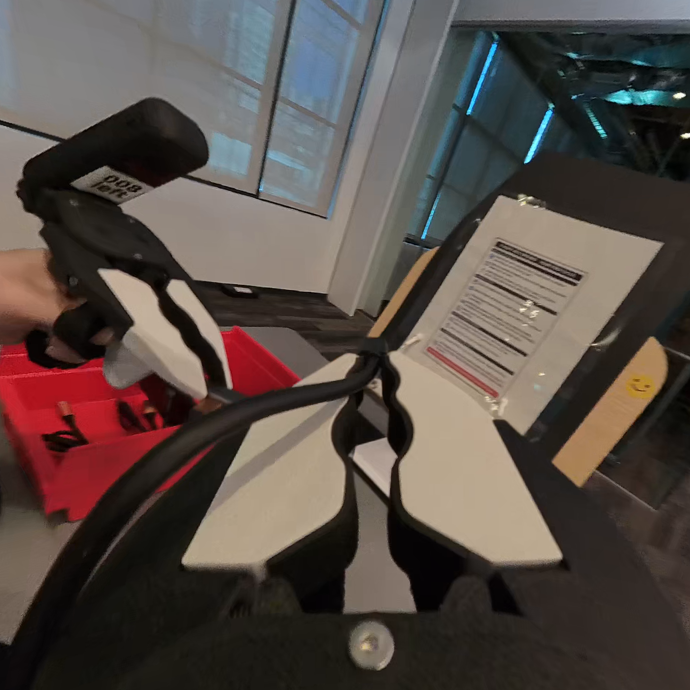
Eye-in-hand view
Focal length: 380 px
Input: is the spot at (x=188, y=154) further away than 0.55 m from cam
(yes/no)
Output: no
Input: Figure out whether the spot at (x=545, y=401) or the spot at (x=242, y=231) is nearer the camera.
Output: the spot at (x=545, y=401)
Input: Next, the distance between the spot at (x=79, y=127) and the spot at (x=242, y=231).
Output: 1.10 m
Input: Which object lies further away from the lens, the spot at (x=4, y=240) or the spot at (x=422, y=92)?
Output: the spot at (x=422, y=92)
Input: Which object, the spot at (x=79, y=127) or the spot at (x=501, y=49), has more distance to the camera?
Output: the spot at (x=501, y=49)
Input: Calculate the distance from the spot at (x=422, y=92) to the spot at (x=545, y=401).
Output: 3.44 m
